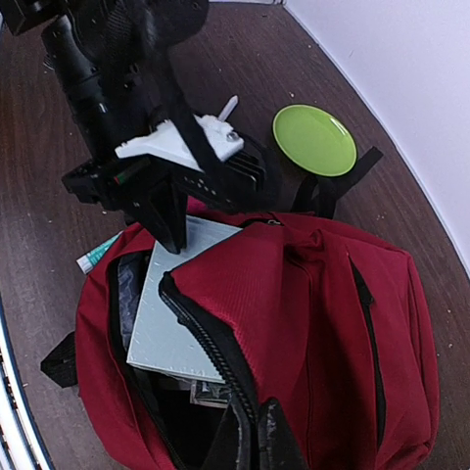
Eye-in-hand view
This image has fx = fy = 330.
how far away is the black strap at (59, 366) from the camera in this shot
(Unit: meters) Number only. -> 0.286
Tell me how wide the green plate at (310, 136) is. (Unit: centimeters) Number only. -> 15.0
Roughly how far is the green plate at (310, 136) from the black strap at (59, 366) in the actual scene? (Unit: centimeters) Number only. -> 49.4
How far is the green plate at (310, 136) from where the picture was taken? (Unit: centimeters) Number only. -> 53.9
